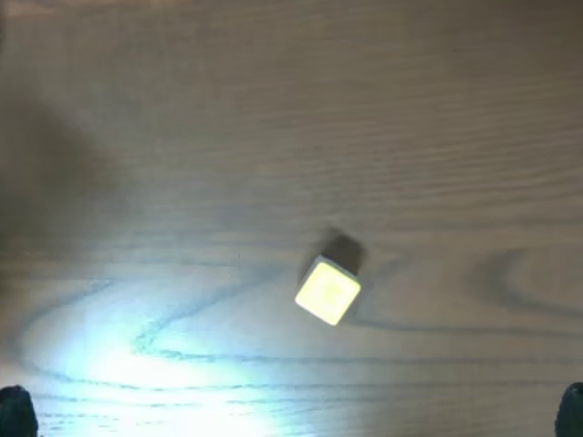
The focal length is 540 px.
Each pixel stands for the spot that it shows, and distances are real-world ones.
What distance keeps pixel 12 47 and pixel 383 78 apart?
0.799ft

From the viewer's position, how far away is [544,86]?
34.7cm

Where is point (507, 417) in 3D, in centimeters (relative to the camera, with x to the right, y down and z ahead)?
(14.7, 13.6, 36.3)

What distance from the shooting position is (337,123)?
1.154 feet

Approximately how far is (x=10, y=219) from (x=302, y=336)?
21.2 centimetres

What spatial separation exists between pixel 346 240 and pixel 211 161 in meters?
0.104

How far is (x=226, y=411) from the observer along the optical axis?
1.204 ft

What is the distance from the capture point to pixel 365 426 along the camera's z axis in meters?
0.366

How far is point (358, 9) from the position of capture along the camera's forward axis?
346 millimetres

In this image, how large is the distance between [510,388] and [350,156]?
0.191m

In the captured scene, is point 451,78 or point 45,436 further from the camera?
point 45,436

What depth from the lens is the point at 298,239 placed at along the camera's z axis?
0.358m

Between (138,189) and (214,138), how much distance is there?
61 millimetres

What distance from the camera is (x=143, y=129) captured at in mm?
355

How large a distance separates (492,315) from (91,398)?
28.0 centimetres

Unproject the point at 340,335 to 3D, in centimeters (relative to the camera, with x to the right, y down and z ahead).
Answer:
(3.3, 7.9, 36.2)

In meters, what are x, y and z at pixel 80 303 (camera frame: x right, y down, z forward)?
(-0.144, 0.058, 0.364)

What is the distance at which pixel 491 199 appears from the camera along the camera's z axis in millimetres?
353

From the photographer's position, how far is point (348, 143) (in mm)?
352
